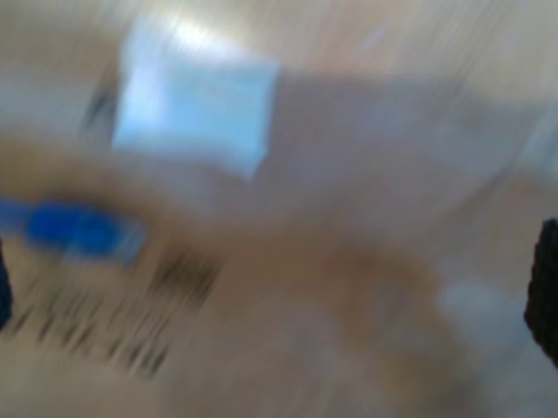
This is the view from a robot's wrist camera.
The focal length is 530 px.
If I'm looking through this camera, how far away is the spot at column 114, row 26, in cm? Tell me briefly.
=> From the lens, the spot at column 114, row 26 is about 27.1 cm away.
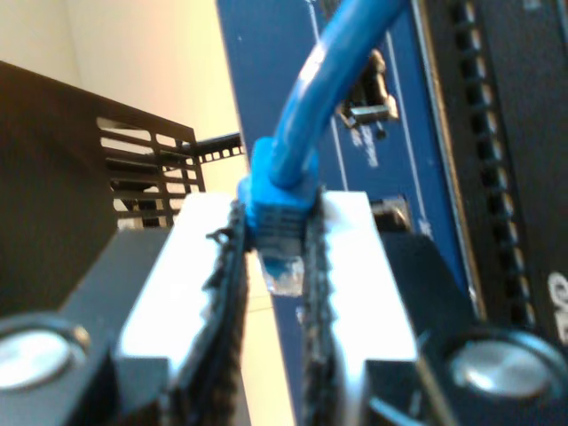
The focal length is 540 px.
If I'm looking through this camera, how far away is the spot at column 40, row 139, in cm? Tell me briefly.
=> From the lens, the spot at column 40, row 139 is about 32.5 cm away.
